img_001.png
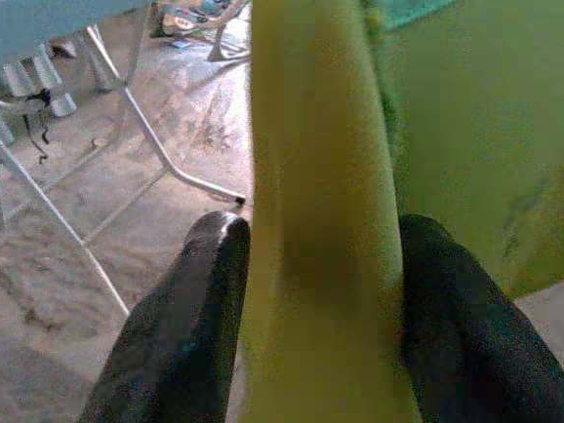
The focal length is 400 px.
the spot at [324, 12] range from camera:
63 millimetres
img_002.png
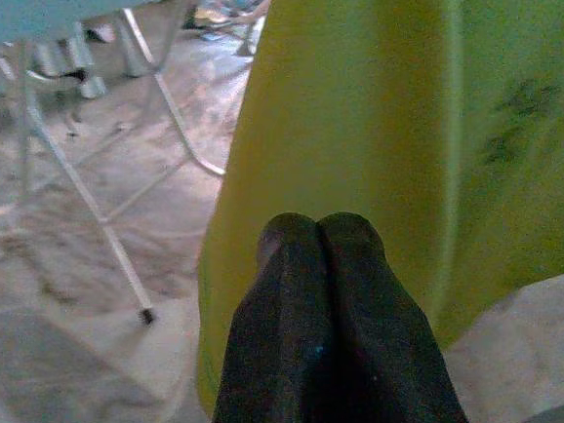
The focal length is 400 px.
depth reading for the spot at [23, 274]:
931 millimetres
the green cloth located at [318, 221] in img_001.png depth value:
72 millimetres
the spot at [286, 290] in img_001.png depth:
80 millimetres
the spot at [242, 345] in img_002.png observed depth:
60 millimetres
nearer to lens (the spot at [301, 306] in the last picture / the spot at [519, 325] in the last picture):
the spot at [301, 306] in the last picture
